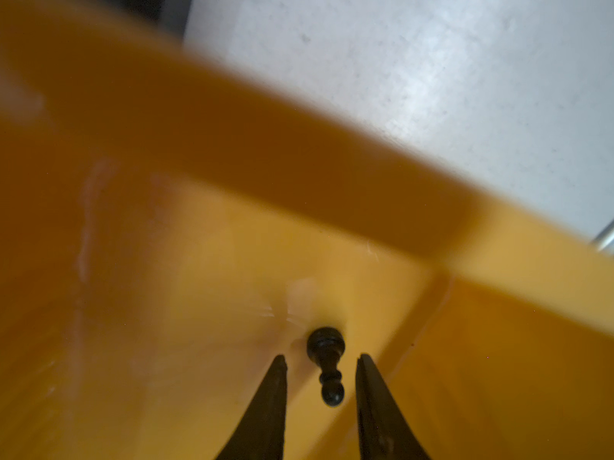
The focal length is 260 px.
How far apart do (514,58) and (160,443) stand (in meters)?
0.207

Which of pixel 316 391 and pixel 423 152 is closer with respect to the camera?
pixel 423 152

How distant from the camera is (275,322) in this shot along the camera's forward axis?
4.04 inches

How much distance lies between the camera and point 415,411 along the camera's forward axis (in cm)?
10.8

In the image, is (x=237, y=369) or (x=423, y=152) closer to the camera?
(x=423, y=152)

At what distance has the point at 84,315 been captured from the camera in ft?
0.313

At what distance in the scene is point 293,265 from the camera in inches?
3.59

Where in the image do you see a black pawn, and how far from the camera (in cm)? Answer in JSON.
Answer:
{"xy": [330, 382], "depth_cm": 9.0}

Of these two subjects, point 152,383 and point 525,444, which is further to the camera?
point 152,383

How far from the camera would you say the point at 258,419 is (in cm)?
6.9

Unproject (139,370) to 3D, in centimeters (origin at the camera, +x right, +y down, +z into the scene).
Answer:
(-6.8, 5.4, 11.0)

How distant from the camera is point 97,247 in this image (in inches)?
3.32

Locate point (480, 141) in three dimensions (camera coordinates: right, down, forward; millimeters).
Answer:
(56, -27, 79)

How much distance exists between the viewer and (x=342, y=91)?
7.1cm

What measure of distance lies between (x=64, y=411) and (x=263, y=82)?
0.481ft

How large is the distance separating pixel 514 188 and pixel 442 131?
0.036 metres

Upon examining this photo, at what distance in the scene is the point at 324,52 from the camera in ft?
0.220

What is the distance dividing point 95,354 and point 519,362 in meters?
0.147
